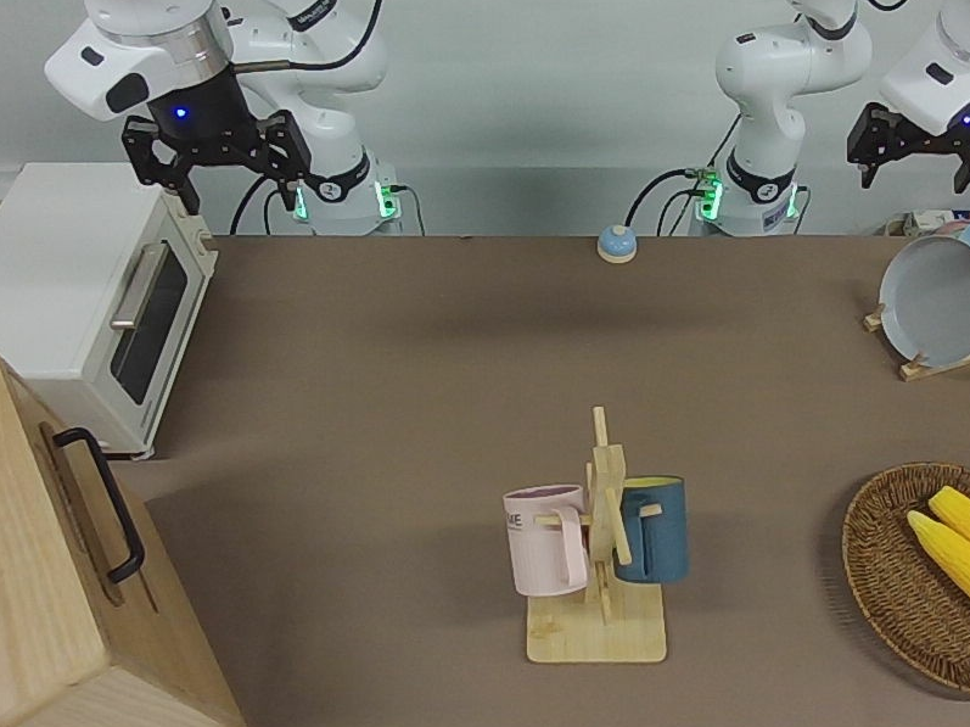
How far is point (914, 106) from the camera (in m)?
0.60
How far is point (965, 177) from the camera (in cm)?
75.3
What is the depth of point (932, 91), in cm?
59.3
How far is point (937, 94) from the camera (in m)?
0.59
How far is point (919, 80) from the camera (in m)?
0.60
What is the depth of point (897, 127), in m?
0.70
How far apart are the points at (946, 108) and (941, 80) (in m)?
0.02
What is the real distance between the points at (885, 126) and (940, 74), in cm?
11.4
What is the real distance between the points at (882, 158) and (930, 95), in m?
0.15
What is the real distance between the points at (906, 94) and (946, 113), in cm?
3.5
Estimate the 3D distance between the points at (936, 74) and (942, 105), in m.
0.03
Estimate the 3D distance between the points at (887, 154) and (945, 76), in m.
0.14
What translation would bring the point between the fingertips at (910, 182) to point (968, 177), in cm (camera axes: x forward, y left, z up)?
-3.3, -4.2, -0.4
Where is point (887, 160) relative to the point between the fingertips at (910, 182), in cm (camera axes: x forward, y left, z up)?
-4.8, 4.6, 0.9
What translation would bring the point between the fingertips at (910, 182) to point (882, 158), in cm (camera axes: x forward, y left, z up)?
-4.7, 5.0, 1.1
